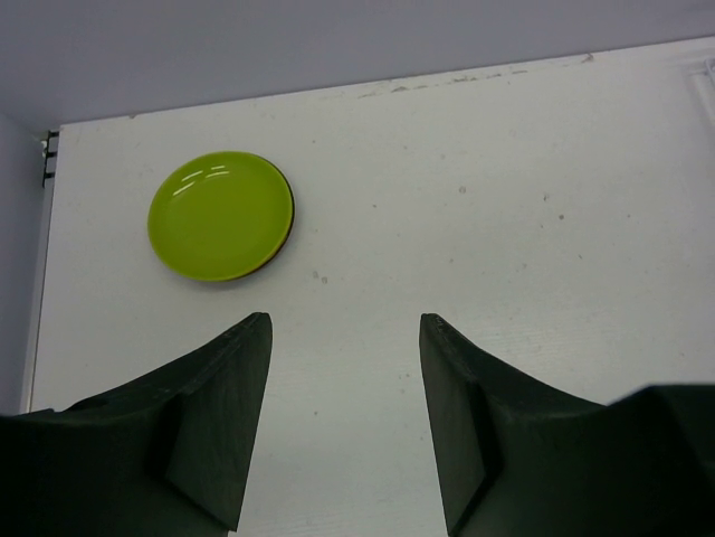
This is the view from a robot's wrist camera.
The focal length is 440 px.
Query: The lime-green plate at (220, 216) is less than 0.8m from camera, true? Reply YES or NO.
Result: YES.
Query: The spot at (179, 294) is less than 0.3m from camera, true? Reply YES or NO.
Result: NO.
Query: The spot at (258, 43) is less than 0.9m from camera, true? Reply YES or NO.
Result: YES.
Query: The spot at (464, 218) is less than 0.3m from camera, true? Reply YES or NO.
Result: NO.
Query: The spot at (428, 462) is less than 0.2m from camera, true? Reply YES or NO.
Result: NO.
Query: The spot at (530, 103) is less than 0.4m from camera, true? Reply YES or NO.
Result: NO.
